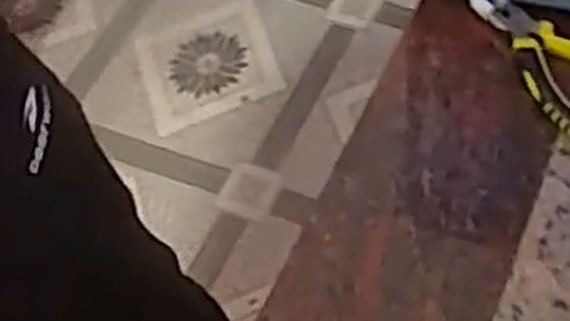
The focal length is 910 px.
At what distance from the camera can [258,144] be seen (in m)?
1.454

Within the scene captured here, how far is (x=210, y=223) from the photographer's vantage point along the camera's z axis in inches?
54.77

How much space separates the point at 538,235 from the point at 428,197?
80mm

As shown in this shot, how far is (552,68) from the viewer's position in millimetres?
658

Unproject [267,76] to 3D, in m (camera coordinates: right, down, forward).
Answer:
(-0.027, -0.138, 1.535)

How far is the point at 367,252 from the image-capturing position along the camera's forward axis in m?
0.588

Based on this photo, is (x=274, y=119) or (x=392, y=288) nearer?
(x=392, y=288)

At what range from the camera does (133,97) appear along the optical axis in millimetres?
1548

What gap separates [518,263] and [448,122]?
0.122 metres

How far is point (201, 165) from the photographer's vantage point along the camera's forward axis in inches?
56.93

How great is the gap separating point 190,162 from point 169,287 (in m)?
0.714

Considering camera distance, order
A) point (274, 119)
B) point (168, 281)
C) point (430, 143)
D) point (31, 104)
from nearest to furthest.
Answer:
1. point (31, 104)
2. point (430, 143)
3. point (168, 281)
4. point (274, 119)

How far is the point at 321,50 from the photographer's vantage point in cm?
154.8

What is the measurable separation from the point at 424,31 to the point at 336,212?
173mm

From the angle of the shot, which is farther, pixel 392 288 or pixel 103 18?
pixel 103 18

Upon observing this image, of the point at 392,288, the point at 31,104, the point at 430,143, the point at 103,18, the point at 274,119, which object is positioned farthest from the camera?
the point at 103,18

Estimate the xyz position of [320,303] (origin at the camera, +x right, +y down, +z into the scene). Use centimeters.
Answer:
(2.2, 9.1, 57.6)

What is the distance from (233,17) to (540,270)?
1.115 m

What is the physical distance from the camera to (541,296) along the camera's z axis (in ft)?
1.839

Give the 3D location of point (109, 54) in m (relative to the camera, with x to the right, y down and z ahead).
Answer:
(-0.295, -0.179, 1.618)

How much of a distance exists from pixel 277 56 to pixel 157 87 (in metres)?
0.206

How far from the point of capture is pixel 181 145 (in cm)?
147.5
